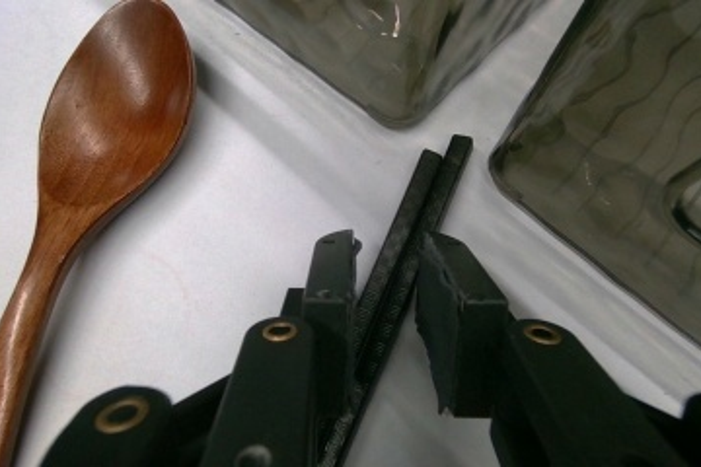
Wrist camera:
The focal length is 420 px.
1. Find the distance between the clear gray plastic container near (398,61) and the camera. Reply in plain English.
Approximately 107 millimeters.
